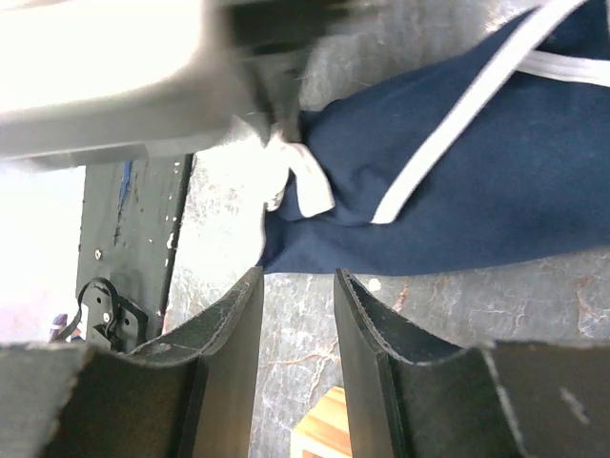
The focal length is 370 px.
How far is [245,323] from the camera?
0.330 ft

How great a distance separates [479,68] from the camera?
6.04 inches

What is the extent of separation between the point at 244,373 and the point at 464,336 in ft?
0.426

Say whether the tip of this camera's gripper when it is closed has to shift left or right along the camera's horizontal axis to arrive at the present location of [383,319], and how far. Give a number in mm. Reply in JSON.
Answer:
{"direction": "right", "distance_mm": 22}

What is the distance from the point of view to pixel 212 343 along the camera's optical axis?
3.13 inches

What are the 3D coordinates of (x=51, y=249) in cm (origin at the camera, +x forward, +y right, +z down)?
(37.0, -25.1, 2.0)

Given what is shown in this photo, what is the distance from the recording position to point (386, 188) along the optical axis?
0.179 m

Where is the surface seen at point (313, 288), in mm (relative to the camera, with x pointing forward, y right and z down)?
(226, 6, 35)

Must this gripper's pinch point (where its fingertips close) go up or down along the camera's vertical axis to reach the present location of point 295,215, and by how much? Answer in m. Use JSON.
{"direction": "up", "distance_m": 0.029}

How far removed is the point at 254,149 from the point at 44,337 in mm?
345

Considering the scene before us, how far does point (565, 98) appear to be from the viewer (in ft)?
0.486

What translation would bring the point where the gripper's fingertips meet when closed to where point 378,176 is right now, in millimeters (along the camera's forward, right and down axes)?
(31, 38, -47)

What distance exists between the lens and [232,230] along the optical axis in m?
0.253

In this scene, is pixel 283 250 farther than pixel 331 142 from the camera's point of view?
Yes

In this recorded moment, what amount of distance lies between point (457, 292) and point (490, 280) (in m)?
0.016

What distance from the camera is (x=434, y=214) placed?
17.2 centimetres

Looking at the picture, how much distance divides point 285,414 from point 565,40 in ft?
0.827

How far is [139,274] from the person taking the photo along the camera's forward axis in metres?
0.307

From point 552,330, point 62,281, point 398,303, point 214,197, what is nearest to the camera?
point 552,330

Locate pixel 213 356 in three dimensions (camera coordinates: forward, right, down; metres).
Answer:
(0.070, -0.017, 0.024)

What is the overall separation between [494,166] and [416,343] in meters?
0.110

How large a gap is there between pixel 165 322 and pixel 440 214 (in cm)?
23.3

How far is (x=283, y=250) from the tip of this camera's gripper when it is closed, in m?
0.063

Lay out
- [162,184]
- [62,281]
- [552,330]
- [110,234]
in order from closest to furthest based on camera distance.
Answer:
1. [552,330]
2. [162,184]
3. [110,234]
4. [62,281]

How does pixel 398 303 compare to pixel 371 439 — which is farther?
pixel 398 303

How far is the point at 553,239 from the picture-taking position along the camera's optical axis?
15.1 centimetres

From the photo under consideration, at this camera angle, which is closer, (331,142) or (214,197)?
(331,142)
